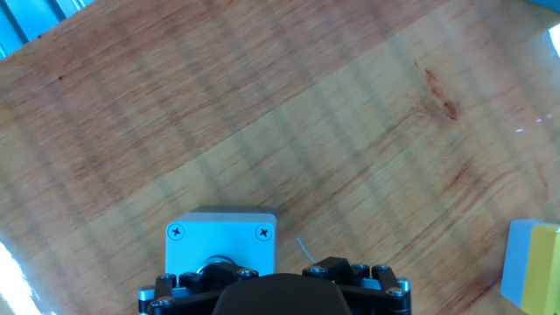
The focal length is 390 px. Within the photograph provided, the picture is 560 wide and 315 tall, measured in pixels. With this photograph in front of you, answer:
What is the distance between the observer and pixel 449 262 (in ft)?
1.161

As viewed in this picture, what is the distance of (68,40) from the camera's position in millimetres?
353

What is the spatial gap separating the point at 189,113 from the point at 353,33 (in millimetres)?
162

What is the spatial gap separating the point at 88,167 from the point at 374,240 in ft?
0.868

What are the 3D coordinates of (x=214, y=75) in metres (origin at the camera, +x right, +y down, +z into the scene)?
(-0.061, -0.078, 0.353)

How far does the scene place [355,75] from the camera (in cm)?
35.1

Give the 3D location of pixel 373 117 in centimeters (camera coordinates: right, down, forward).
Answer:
(8.0, -4.1, 35.2)

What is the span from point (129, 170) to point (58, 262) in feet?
0.345

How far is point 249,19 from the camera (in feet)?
1.151

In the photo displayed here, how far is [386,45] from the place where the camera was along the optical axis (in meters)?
0.350

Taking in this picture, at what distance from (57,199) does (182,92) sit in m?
0.148

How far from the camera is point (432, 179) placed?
0.352 meters

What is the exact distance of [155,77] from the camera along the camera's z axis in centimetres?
35.3

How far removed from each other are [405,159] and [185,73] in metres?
0.210

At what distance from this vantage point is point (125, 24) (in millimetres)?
352

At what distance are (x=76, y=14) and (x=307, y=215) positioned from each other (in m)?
0.273

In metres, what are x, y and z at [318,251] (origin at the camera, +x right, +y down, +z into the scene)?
(0.032, 0.079, 0.355)

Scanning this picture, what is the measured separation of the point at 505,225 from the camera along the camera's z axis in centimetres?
35.2
